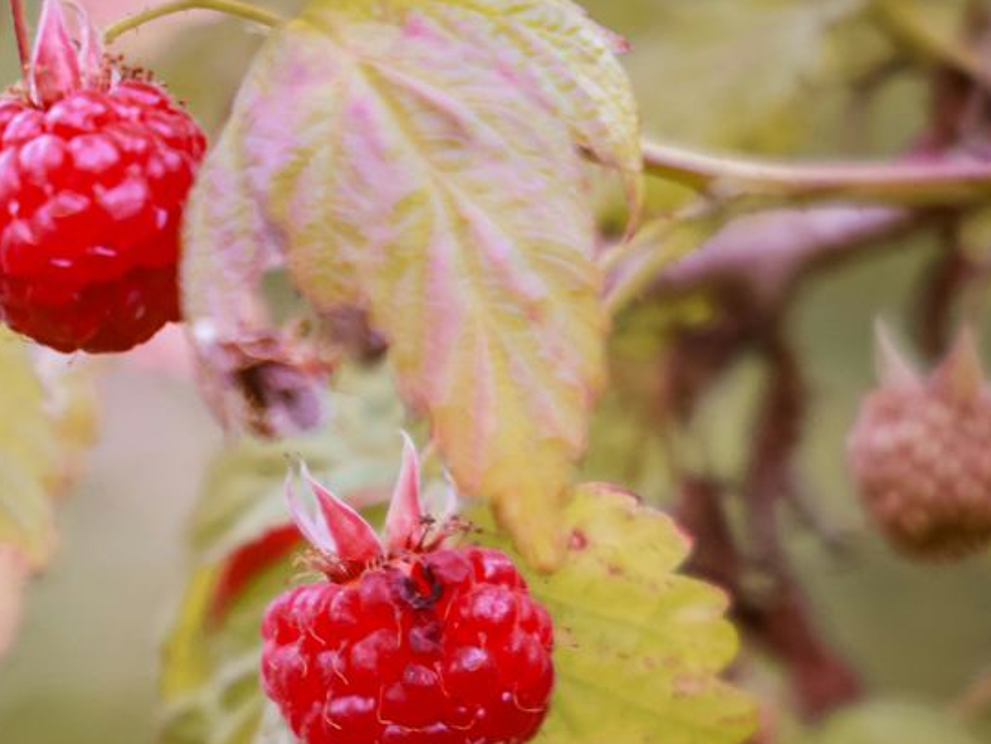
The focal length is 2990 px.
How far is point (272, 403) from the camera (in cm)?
17.8
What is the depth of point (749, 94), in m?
0.250
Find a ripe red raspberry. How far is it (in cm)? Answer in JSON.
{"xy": [406, 656], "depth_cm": 18.0}
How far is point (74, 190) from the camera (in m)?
0.173
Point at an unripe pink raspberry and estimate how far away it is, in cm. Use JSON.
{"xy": [942, 450], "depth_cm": 22.1}
